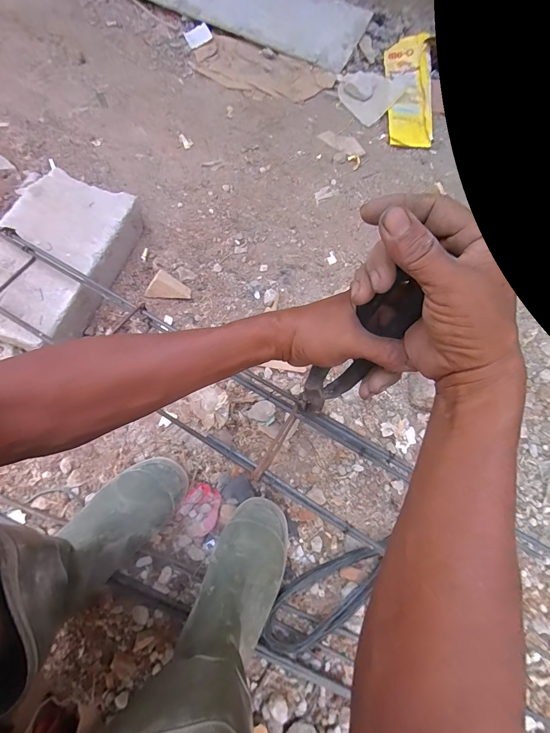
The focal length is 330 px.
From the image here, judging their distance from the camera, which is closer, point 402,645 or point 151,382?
point 402,645

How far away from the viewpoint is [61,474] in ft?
1.75

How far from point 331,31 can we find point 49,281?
0.85 meters

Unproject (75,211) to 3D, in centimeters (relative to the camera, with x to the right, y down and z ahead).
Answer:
(-35.6, -27.7, 59.8)

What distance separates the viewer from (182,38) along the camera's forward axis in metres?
0.78

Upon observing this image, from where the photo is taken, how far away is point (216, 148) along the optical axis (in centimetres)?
71.8

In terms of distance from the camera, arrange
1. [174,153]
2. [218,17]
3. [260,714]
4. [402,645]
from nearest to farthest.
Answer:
1. [402,645]
2. [260,714]
3. [174,153]
4. [218,17]

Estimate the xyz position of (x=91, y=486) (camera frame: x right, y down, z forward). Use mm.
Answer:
(-292, 191, 532)

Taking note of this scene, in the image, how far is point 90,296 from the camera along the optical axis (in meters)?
0.56

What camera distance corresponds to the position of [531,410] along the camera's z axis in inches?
22.40

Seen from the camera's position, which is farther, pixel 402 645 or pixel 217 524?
pixel 217 524

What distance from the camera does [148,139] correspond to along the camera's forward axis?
2.375 feet

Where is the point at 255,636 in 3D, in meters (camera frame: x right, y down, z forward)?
(-0.025, 0.347, 0.431)

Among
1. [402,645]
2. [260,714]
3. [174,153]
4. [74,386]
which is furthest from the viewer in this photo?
[174,153]

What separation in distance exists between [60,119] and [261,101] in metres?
0.45

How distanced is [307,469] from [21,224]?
0.64 metres

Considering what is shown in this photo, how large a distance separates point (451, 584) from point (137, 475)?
0.43 m

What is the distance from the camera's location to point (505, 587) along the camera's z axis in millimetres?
183

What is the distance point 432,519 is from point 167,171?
78.5 centimetres

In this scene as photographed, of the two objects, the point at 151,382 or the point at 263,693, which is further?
the point at 263,693

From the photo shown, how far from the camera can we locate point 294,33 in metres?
0.80

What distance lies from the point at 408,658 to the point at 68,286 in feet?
2.04

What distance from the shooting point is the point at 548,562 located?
49.1 cm
